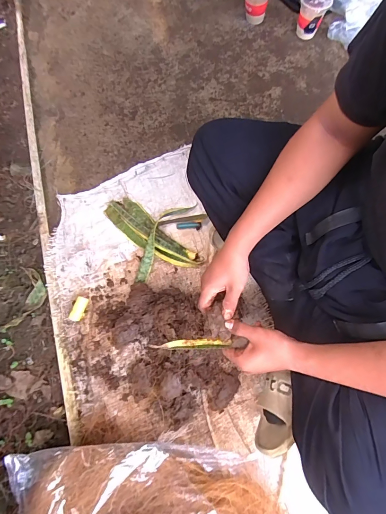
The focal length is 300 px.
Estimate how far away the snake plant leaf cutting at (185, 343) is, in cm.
49.2
